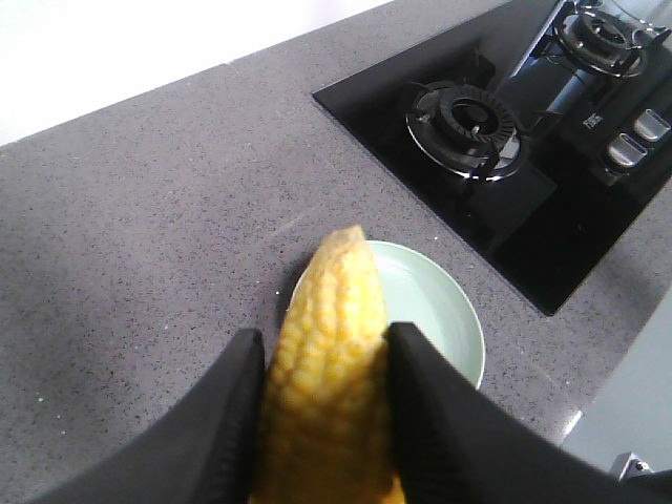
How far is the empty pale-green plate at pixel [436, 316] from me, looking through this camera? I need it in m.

0.547 m

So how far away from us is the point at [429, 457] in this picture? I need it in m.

0.068 m

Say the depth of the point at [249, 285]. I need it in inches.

20.6 in

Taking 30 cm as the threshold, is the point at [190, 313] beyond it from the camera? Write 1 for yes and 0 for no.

1

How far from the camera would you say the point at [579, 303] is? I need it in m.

0.612 m

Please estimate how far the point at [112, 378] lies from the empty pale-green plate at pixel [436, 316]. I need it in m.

0.316 m

